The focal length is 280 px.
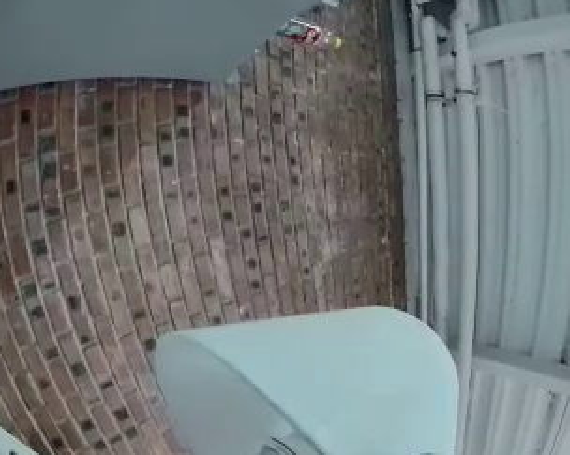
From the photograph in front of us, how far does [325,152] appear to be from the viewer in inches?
53.53

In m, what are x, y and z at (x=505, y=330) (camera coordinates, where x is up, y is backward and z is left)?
(-0.618, -1.417, -1.449)

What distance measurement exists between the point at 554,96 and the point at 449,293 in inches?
53.45

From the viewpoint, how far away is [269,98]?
120.7cm

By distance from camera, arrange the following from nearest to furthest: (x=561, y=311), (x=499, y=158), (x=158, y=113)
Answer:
(x=158, y=113), (x=561, y=311), (x=499, y=158)

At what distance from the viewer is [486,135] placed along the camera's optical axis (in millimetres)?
1555

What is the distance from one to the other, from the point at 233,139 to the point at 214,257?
43.3 centimetres

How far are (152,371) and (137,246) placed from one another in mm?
411

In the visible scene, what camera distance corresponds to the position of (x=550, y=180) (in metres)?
1.22

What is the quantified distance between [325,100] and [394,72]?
2.154ft

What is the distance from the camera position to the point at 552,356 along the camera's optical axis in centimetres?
112.1

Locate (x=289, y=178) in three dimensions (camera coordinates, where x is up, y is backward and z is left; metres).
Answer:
(0.203, -1.250, -0.017)

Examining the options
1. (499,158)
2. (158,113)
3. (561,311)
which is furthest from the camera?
(499,158)

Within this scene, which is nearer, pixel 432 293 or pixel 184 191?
pixel 184 191

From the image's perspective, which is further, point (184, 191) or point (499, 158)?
point (499, 158)

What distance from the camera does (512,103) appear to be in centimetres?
140.0

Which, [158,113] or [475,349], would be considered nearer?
[158,113]

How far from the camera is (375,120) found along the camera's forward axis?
1.56 metres

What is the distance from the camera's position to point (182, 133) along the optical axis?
3.367ft

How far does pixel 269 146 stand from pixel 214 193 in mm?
294

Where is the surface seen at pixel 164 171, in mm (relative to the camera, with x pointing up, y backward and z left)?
(192, -989, 394)

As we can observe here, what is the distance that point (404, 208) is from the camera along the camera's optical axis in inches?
66.66

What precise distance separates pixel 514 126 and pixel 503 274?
0.95m
